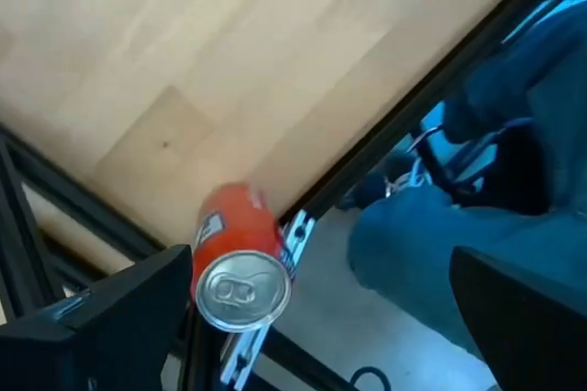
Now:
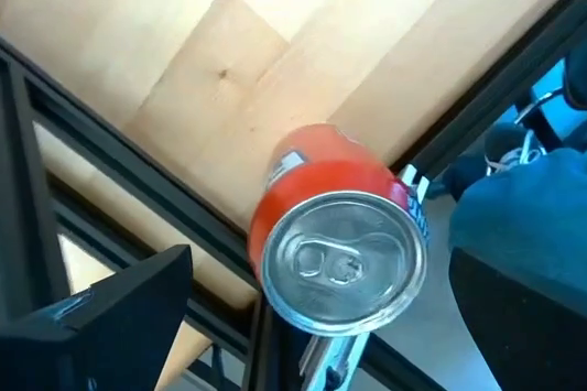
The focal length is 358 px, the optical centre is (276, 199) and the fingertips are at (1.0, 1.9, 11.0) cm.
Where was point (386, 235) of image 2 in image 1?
[268, 274]
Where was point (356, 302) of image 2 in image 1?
[251, 311]
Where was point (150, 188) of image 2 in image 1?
[105, 226]
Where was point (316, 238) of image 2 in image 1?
[229, 276]
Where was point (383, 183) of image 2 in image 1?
[268, 245]
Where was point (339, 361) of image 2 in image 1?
[247, 348]
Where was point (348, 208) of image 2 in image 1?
[248, 259]
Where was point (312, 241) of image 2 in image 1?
[227, 277]
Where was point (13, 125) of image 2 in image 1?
[8, 185]
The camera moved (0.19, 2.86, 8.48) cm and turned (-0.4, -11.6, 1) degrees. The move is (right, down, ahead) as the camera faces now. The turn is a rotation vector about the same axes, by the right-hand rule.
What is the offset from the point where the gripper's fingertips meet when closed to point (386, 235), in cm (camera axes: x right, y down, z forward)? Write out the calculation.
Same point in image 1: (268, 274)
Lens distortion: small
With the camera's turn undone = (268, 274) rotated by (0.4, 11.6, -1) degrees = (342, 272)
Parallax in x = 342 - 386 = -44 px
Pixels from centre = 342 - 276 = 66 px
Depth = (focal length * move right - pixels from centre * move ahead) / parallax = (358 * 0.19 - 66 * 8.48) / (-44) = (68.02 - 559.68) / (-44) = -491.66 / (-44) = 11.2 cm
Right of the camera = (x - centre x) * depth / focal length = (386 - 276) * 11.2 / 358 = 3.4 cm
Down from the camera = (y - centre y) * depth / focal length = (235 - 199) * 11.2 / 358 = 1.1 cm
Offset = (right, down, depth) - fingertips = (3.4, 1.1, 11.2) - (1.0, 1.9, 11.0) = (2.4, -0.8, 0.2) cm
Would closing now pinch that exact spot? maybe
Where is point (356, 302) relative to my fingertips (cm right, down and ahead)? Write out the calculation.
Same point in image 1: (251, 311)
Lens distortion: small
With the camera's turn undone = (251, 311) rotated by (0.4, 11.6, -1) degrees = (326, 309)
Parallax in x = 326 - 356 = -30 px
Pixels from centre = 326 - 276 = 50 px
Depth = (focal length * move right - pixels from centre * move ahead) / parallax = (358 * 0.19 - 50 * 8.48) / (-30) = (68.02 - 424) / (-30) = -355.98 / (-30) = 11.9 cm
Right of the camera = (x - centre x) * depth / focal length = (356 - 276) * 11.9 / 358 = 2.7 cm
Down from the camera = (y - centre y) * depth / focal length = (302 - 199) * 11.9 / 358 = 3.4 cm
Offset = (right, down, depth) - fingertips = (2.7, 3.4, 11.9) - (1.0, 1.9, 11.0) = (1.7, 1.5, 0.9) cm
Would closing now pinch that exact spot? maybe
